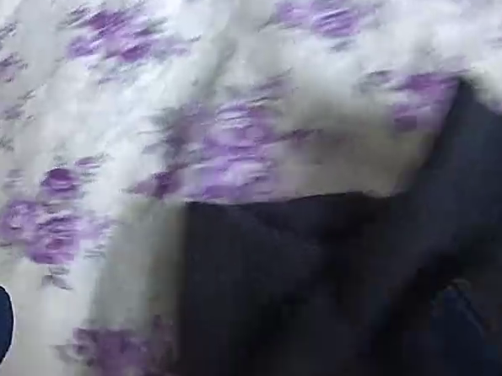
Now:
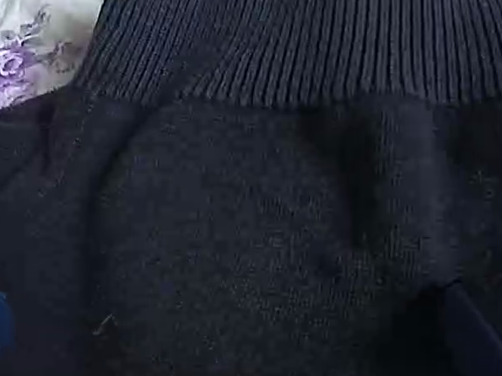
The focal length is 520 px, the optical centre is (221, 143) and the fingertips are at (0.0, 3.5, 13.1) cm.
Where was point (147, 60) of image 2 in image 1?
[459, 208]
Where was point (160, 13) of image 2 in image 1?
[477, 164]
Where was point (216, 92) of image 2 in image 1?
out of view
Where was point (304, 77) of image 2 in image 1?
out of view
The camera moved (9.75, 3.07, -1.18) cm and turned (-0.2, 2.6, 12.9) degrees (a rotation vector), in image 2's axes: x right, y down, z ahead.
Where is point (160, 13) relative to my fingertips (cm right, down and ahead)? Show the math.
In image 1: (477, 164)
Lens distortion: too large to triangulate
Depth by eye ≈ 16.8 cm
Right of the camera = (x - centre x) * depth / focal length = (160 - 221) * 16.8 / 520 = -2.0 cm
Down from the camera = (y - centre y) * depth / focal length = (13 - 143) * 16.8 / 520 = -4.2 cm
Offset = (right, down, depth) - fingertips = (-2.0, -4.2, 16.8) - (0.0, 3.5, 13.1) = (-2.0, -7.7, 3.7) cm
Between the fingers? no
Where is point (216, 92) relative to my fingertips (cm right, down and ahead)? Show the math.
In image 1: out of view, so can't triangulate
Depth by eye ≈ 15.7 cm
Right of the camera = (x - centre x) * depth / focal length = (216 - 221) * 15.7 / 520 = -0.2 cm
Down from the camera = (y - centre y) * depth / focal length = (92 - 143) * 15.7 / 520 = -1.5 cm
Offset = (right, down, depth) - fingertips = (-0.2, -1.5, 15.7) - (0.0, 3.5, 13.1) = (-0.2, -5.0, 2.6) cm
Between the fingers? no
